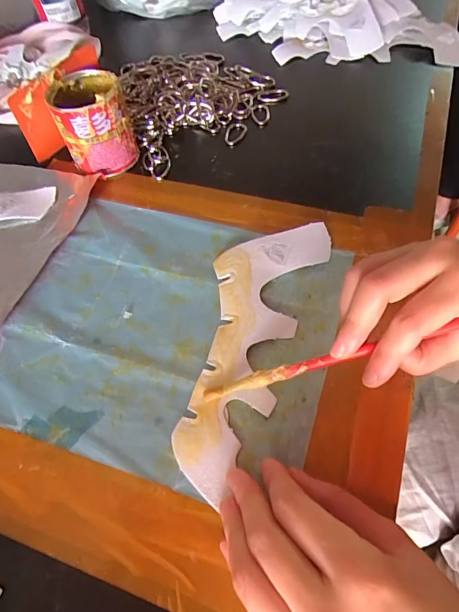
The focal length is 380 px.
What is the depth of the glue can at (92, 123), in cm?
36.0
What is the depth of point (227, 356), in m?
0.266
